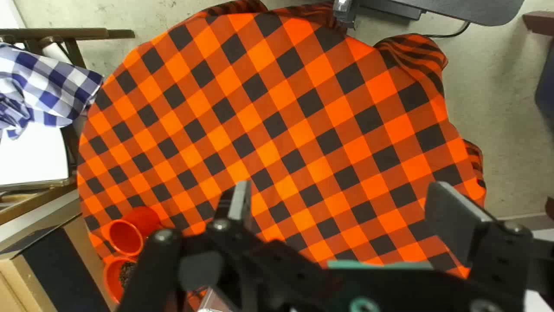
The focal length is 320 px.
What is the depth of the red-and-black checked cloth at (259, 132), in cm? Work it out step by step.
Physical size ~ 77.8 cm
Edges: (86, 125), (463, 141)
Apparent size = sqrt((463 - 86)**2 + (141 - 125)**2) = 377 px
Depth = focal length * physical size / apparent size = 320 * 77.8 / 377 = 66.0 cm
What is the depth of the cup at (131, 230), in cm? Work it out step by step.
Physical size ~ 12.1 cm
Edges: (114, 248), (152, 210)
Apparent size = sqrt((152 - 114)**2 + (248 - 210)**2) = 54 px
Depth = focal length * physical size / apparent size = 320 * 12.1 / 54 = 71.7 cm
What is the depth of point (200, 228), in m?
0.752
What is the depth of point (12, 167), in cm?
111.2
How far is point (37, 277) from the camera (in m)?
1.024
